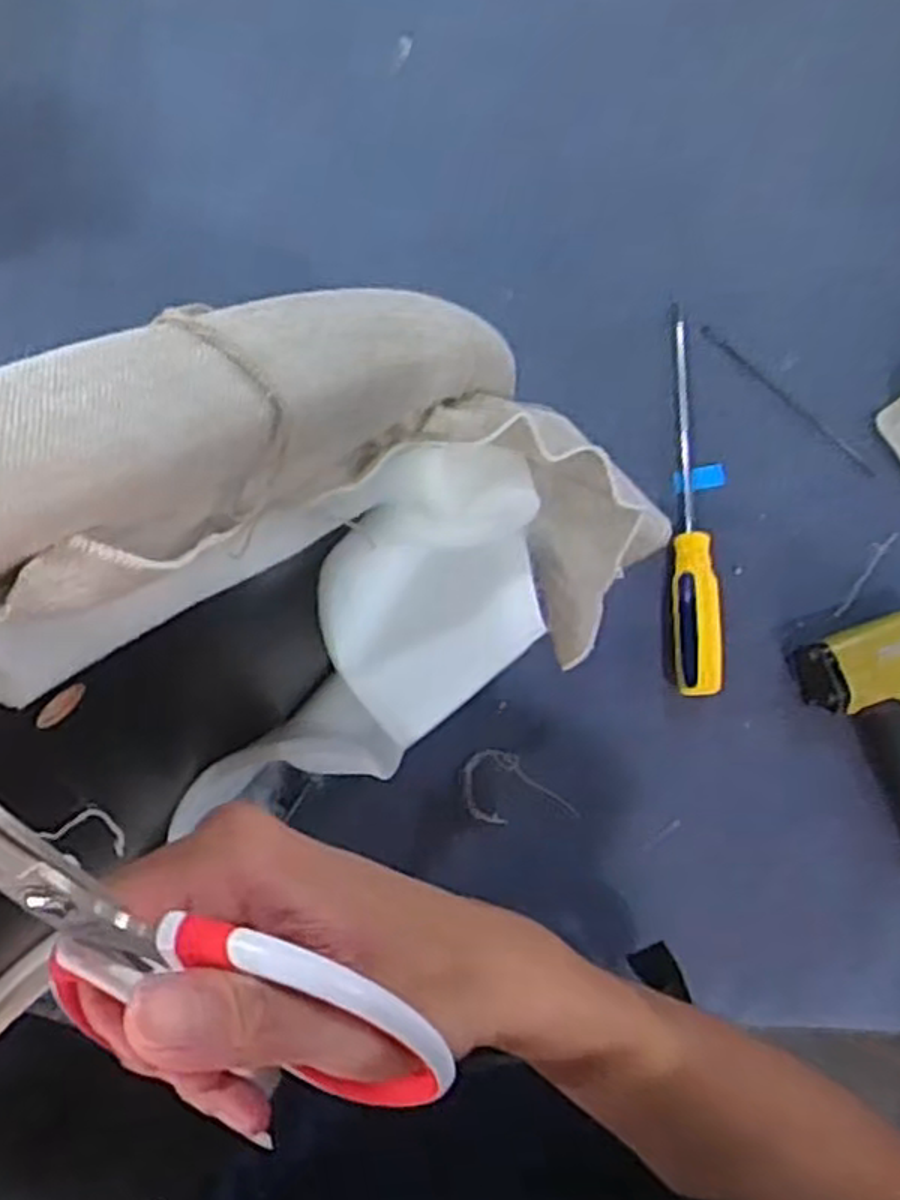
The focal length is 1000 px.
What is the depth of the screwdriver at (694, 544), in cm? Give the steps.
Edge pixels: (687, 324), (684, 698)
Physical size across the line of sight ≈ 26.6 cm
Size in pixels = √((687 - 684)² + (698 - 324)²) = 374 px
Distance from the camera = focal length · physical size / size in pixels = 1000 · 26.6 / 374 = 71.1 cm
